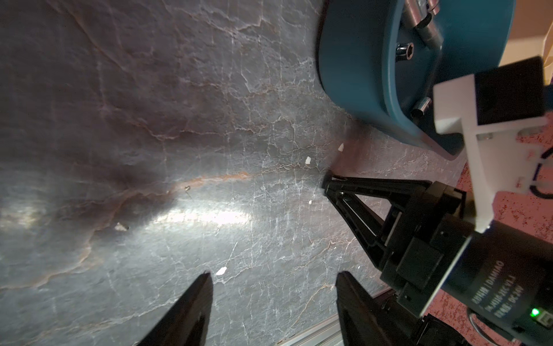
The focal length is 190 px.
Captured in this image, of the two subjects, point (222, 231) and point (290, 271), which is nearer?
point (222, 231)

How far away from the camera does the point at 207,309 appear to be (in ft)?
0.29

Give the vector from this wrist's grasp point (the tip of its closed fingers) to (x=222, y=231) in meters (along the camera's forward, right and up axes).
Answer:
(0.053, -0.039, 0.008)

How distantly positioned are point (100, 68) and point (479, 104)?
0.662 feet

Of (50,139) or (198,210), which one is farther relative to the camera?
(198,210)

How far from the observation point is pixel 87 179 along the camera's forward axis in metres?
0.10

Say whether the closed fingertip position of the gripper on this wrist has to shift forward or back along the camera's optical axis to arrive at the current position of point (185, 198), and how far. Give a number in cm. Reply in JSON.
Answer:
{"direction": "forward", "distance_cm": 3.0}

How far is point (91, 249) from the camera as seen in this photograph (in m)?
0.10

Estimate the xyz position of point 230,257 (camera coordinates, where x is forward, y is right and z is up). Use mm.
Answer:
(159, -35, -66)

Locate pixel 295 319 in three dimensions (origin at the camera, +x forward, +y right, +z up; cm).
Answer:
(24.7, 2.8, -17.7)

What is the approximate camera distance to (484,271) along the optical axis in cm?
11.1

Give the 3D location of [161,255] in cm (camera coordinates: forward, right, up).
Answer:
(12.6, -7.3, -5.1)

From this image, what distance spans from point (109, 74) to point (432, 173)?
52.7 centimetres

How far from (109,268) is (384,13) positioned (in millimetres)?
199

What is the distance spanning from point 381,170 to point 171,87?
0.883ft

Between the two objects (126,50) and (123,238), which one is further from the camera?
(123,238)

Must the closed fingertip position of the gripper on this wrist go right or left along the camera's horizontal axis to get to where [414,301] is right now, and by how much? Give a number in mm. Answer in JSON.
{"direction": "right", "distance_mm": 87}

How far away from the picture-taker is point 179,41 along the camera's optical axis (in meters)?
0.10

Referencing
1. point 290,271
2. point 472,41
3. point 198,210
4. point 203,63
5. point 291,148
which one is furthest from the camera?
point 472,41

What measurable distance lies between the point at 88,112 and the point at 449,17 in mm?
360

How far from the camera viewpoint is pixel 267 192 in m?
0.16

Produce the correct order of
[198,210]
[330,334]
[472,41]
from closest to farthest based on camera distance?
1. [198,210]
2. [472,41]
3. [330,334]

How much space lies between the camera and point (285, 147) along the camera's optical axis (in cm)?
16.2

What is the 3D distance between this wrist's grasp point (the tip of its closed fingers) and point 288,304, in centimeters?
16.5

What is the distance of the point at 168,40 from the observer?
0.10m

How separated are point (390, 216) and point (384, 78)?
0.303 ft

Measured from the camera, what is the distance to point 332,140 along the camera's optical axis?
0.638 ft
